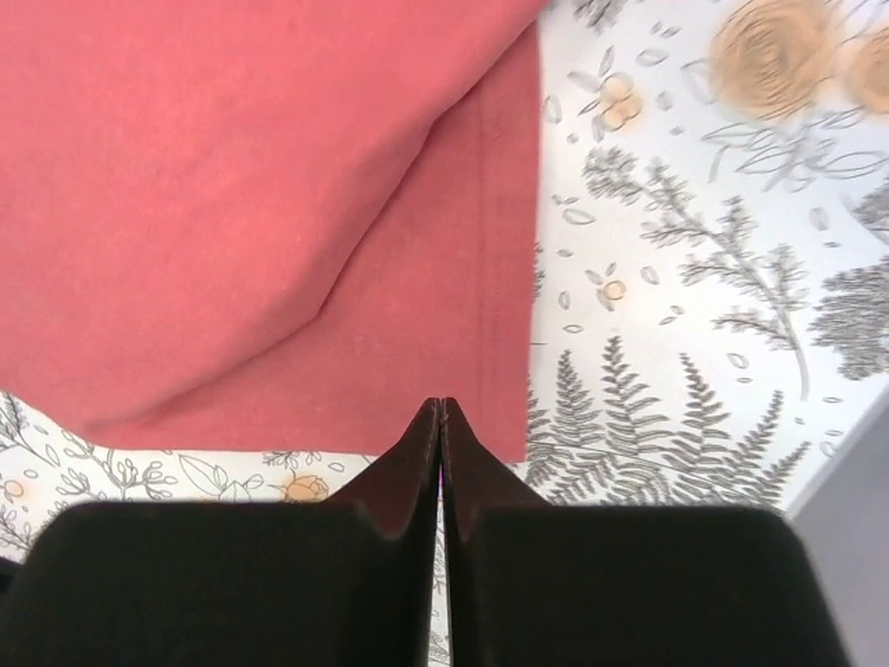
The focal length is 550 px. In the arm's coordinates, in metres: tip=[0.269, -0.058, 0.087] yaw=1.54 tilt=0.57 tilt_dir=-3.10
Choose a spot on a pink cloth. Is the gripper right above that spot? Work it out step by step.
Pink cloth: at (252, 257)
Going straight down, the gripper lands at: (450, 331)
Gap right in the image ≈ -0.078 m
Gap up in the image ≈ 0.029 m
Image right, in the arm's axes = (cos(yaw), sin(yaw)) = (cos(1.54), sin(1.54)) = (0.031, 1.000)
Image up, in the arm's axes = (-sin(yaw), cos(yaw)) = (-1.000, 0.031)
Move = gap right · image right + gap up · image up = -0.078 · (0.031, 1.000) + 0.029 · (-1.000, 0.031) = (-0.031, -0.077) m
Target = tip + move = (0.269, -0.058) + (-0.031, -0.077) = (0.238, -0.135) m
Length of the move = √((-0.031)² + (-0.077)²) = 0.083 m
Lined up (within 0.02 m)? 0.083 ≥ 0.02, so no
